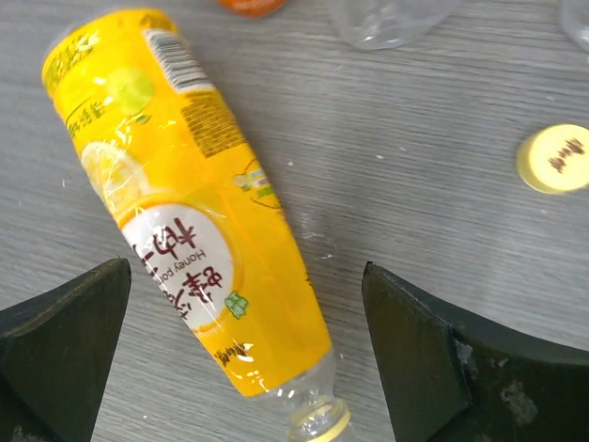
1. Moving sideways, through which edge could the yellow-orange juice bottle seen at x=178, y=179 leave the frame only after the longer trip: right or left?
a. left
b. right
b. right
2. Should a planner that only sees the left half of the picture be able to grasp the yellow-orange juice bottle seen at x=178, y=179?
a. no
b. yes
b. yes
